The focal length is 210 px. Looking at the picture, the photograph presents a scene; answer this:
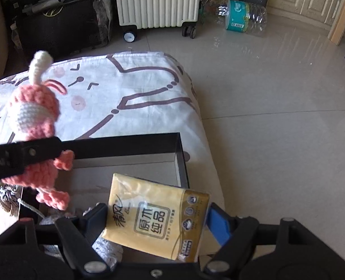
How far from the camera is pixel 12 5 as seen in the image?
2.255 ft

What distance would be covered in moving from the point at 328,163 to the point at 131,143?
2.013ft

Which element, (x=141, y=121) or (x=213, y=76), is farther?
(x=213, y=76)

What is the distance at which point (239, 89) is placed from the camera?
2.226 feet

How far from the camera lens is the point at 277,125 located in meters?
0.60

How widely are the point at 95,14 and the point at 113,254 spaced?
81.6 centimetres

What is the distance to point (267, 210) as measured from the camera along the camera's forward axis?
0.45 metres

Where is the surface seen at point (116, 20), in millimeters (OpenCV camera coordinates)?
(-242, -548, 818)

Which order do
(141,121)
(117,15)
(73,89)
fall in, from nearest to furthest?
(141,121) → (73,89) → (117,15)

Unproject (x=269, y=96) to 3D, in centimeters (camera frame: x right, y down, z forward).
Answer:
(34.2, -15.7, 67.2)

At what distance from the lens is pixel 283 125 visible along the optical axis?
601 mm

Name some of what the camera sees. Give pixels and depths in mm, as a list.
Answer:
- box [126, 145]: 263 mm

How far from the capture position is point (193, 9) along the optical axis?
76.9 centimetres

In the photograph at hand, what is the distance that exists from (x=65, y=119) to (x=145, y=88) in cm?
16.3

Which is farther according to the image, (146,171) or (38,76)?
(146,171)

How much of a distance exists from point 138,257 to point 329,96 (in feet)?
3.14

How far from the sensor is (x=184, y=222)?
0.12m

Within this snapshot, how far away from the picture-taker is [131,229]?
121mm
